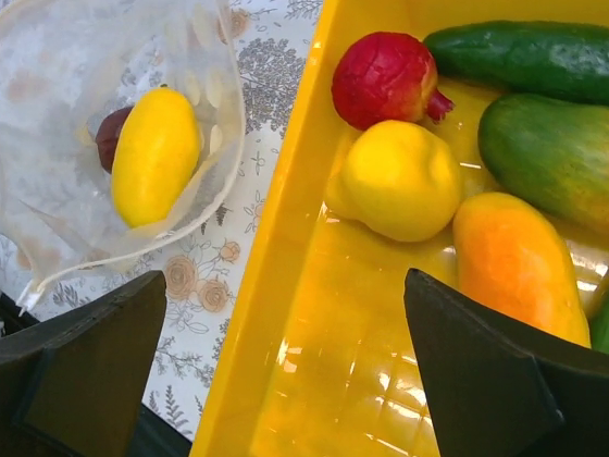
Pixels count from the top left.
[request] Scanning sideways across the image, starting from which edge, left or right, would the cucumber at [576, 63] turn up sooner?
Options: left | right
[reply] right
[request] In the camera image, does the cucumber fail to be on the gripper's right?
Options: no | yes
[reply] no
